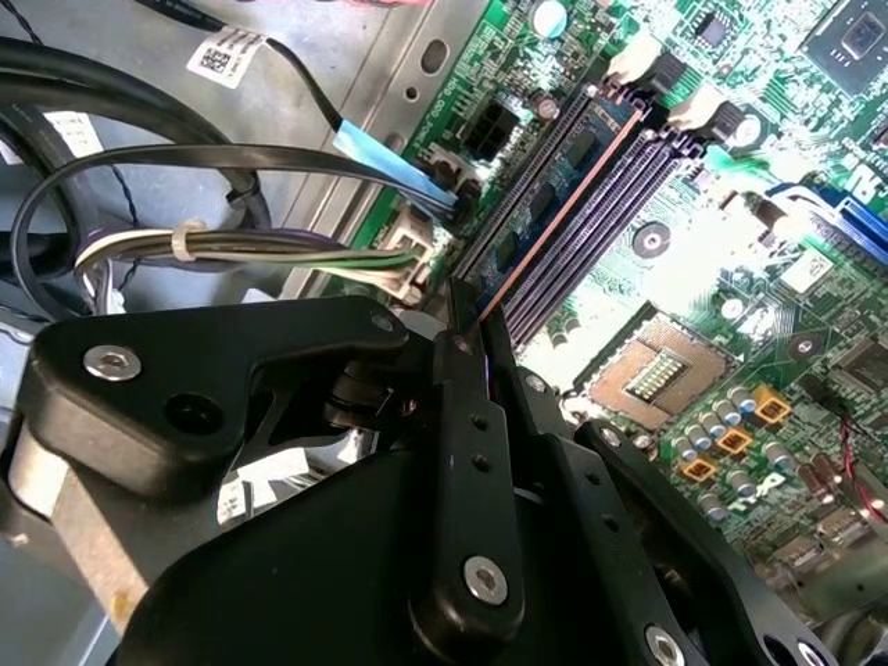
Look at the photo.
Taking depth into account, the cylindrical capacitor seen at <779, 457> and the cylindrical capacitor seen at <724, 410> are 3 cm apart.
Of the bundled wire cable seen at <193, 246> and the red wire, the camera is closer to the bundled wire cable.
